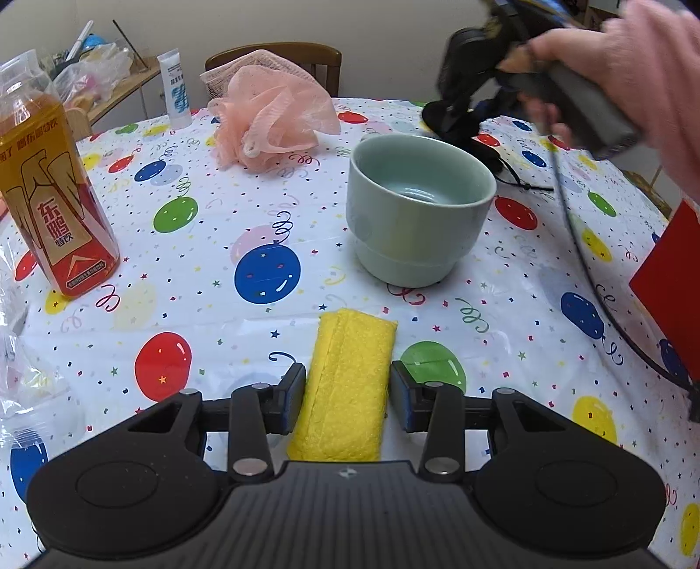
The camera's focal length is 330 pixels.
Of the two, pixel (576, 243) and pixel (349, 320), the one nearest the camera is pixel (349, 320).
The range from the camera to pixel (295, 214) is 252mm.
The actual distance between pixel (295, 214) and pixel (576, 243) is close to 259mm.
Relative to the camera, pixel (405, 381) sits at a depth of 114mm.
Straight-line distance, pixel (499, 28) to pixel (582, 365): 235mm.
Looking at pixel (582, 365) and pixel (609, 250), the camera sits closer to pixel (582, 365).
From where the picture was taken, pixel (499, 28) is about 151mm away.
